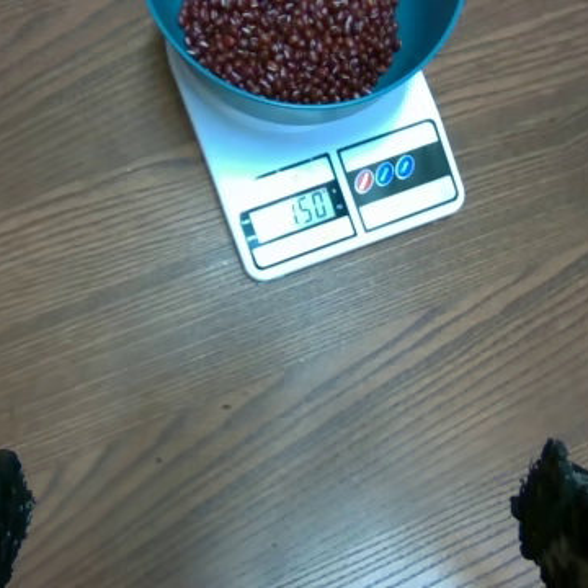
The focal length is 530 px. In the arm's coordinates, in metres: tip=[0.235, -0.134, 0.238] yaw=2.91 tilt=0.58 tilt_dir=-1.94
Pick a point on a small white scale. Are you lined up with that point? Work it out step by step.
Small white scale: at (334, 185)
Spot straight below the gripper: (250, 392)
Gap right in the image ≈ 0.050 m
Gap up in the image ≈ 0.131 m
Image right, in the arm's axes = (cos(yaw), sin(yaw)) = (cos(2.91), sin(2.91)) = (-0.973, 0.230)
Image up, in the arm's axes = (-sin(yaw), cos(yaw)) = (-0.230, -0.973)
Move = gap right × image right + gap up × image up = 0.050 × (-0.973, 0.230) + 0.131 × (-0.230, -0.973) = (-0.079, -0.116) m
Goal = tip + move = (0.235, -0.134) + (-0.079, -0.116) = (0.156, -0.250) m
Distance to move = √((-0.079)² + (-0.116)²) = 0.140 m
Lined up (within 0.02 m)? 0.140 ≥ 0.02, so no
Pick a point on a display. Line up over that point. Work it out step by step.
Display: at (304, 211)
Spot straight below the gripper: (250, 392)
Gap right in the image ≈ 0.032 m
Gap up in the image ≈ 0.113 m
Image right, in the arm's axes = (cos(yaw), sin(yaw)) = (cos(2.91), sin(2.91)) = (-0.973, 0.230)
Image up, in the arm's axes = (-sin(yaw), cos(yaw)) = (-0.230, -0.973)
Move = gap right × image right + gap up × image up = 0.032 × (-0.973, 0.230) + 0.113 × (-0.230, -0.973) = (-0.057, -0.103) m
Goal = tip + move = (0.235, -0.134) + (-0.057, -0.103) = (0.178, -0.237) m
Distance to move = √((-0.057)² + (-0.103)²) = 0.118 m
Already lined up (within 0.02 m)? 0.118 ≥ 0.02, so no
